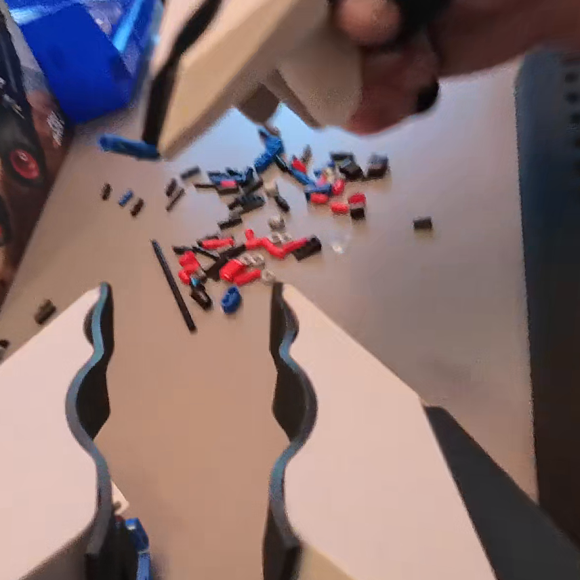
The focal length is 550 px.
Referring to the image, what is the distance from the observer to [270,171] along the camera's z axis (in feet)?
1.307

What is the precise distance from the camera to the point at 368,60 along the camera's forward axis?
22.1cm

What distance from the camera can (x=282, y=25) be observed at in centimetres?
16.8

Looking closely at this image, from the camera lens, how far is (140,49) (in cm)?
55.4

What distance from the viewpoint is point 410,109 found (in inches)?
9.99

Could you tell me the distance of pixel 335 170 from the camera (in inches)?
14.81

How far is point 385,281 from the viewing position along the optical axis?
0.985ft

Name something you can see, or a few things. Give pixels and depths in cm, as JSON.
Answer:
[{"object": "blue pin", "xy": [125, 146], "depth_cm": 16.8}, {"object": "long thin black rod", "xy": [174, 285], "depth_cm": 33.0}]

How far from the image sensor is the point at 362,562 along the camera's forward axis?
0.219 feet
